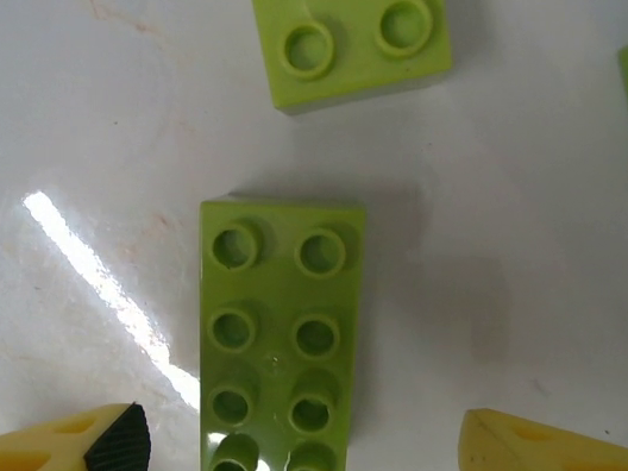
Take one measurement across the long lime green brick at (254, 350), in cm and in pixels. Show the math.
Actual span ~ 3.1 cm
Endpoints: (200, 348), (355, 354)
Apparent span = sqrt((355 - 200)**2 + (354 - 348)**2) = 155 px
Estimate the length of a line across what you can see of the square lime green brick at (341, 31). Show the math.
Actual span ~ 3.2 cm
Endpoints: (261, 44), (447, 15)
Apparent span = sqrt((447 - 261)**2 + (44 - 15)**2) = 188 px
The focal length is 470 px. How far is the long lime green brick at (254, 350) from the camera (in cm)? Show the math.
Distance = focal length * actual span / apparent span = 470 * 3.1 / 155 = 9.4 cm
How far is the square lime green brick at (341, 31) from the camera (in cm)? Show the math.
Distance = focal length * actual span / apparent span = 470 * 3.2 / 188 = 8.0 cm
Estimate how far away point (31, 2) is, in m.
0.10
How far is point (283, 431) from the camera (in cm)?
9.7
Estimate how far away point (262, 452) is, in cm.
9.9
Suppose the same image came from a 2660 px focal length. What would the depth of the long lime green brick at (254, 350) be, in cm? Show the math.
Distance = focal length * actual span / apparent span = 2660 * 3.1 / 155 = 53.2 cm
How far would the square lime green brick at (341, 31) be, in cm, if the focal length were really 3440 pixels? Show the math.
Distance = focal length * actual span / apparent span = 3440 * 3.2 / 188 = 58.6 cm
